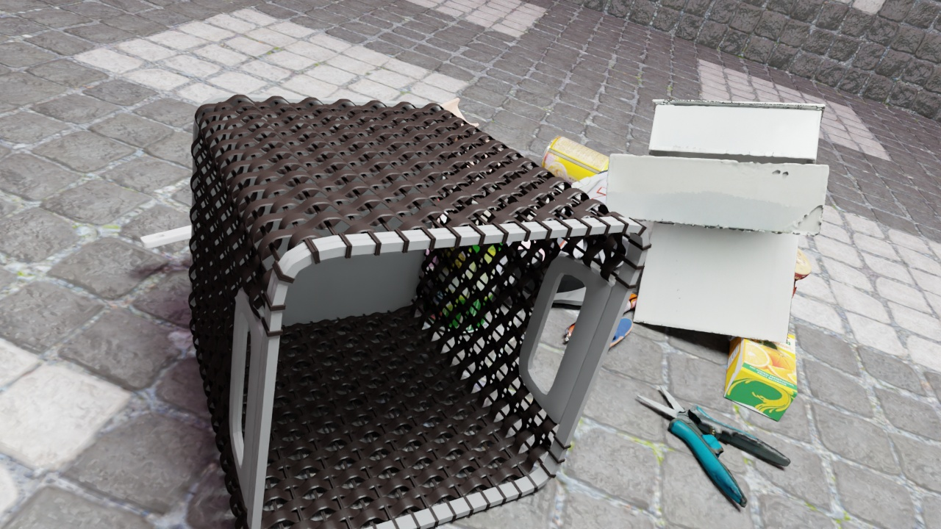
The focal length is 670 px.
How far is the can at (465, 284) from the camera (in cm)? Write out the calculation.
Opposite edges: (466, 246), (466, 335)
Actual span ≈ 8.9 cm
Apparent span = 335 - 246 = 89 px
Depth = focal length * actual span / apparent span = 670 * 8.9 / 89 = 67.0 cm
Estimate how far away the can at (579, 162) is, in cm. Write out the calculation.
Opposite edges: (548, 144), (607, 170)
Actual span ≈ 9.9 cm
Apparent span = sqrt((607 - 548)^2 + (170 - 144)^2) = 64 px
Depth = focal length * actual span / apparent span = 670 * 9.9 / 64 = 103.6 cm
